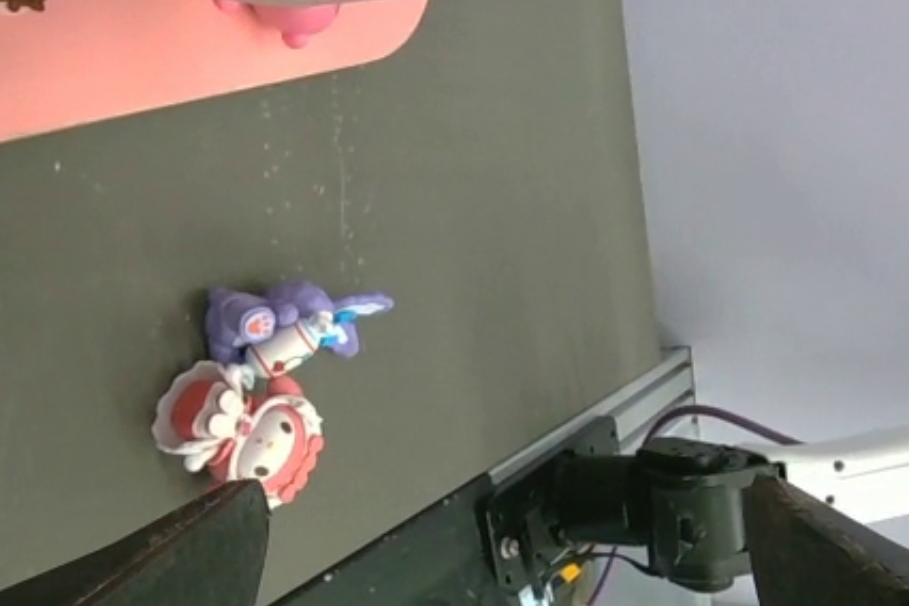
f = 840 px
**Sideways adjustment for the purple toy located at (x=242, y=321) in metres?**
Left: 0.100 metres.

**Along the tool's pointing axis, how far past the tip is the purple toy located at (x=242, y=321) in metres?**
0.143 metres.

